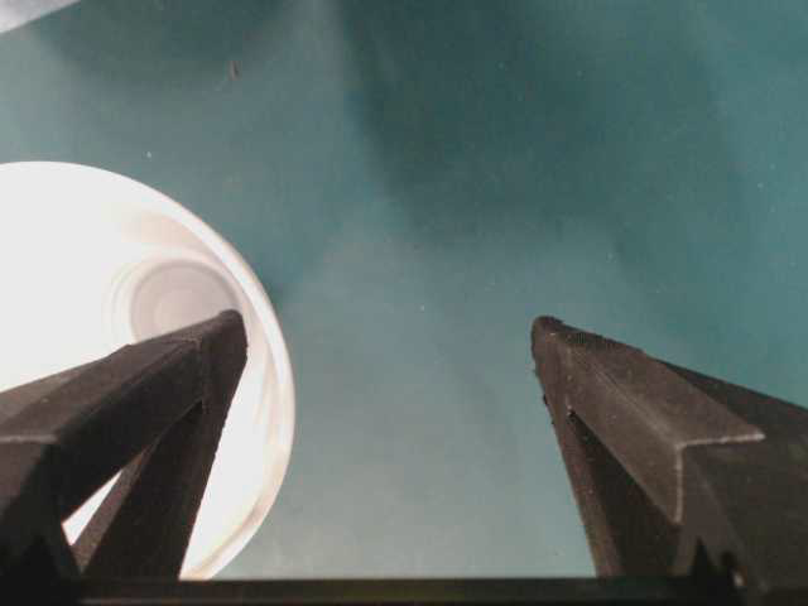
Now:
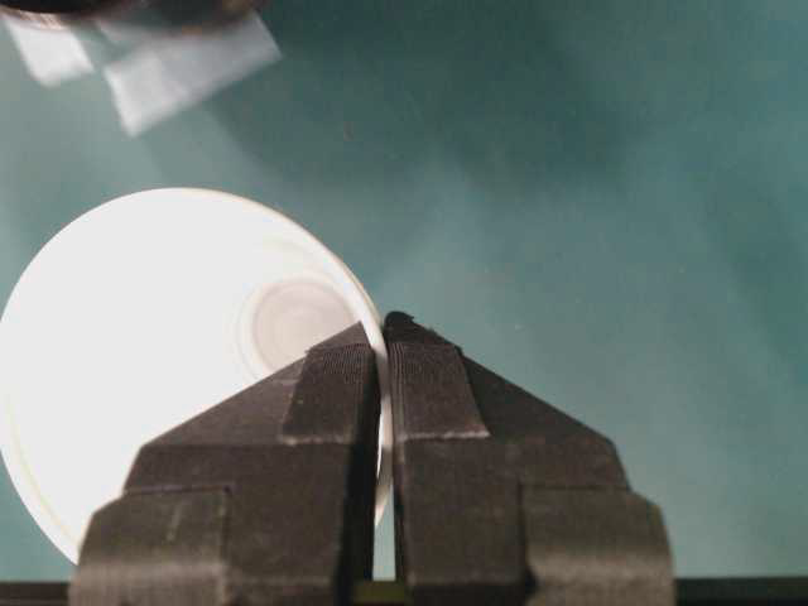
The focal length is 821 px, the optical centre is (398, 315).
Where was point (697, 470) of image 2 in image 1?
hidden
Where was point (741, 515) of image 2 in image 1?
hidden
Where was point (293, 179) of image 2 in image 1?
[168, 107]
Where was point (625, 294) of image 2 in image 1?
[556, 274]
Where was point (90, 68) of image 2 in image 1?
out of view
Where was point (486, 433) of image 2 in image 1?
on the gripper
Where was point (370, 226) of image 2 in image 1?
[262, 173]
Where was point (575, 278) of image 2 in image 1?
[500, 251]
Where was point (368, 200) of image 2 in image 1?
[260, 140]
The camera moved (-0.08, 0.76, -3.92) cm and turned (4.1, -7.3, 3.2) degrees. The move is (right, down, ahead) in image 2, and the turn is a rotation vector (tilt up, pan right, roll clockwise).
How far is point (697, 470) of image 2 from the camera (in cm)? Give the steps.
In image 1: hidden, so can't triangulate
Depth ~ 24.7 cm
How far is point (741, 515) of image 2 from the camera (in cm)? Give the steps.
In image 1: hidden, so can't triangulate
Depth ~ 24.7 cm
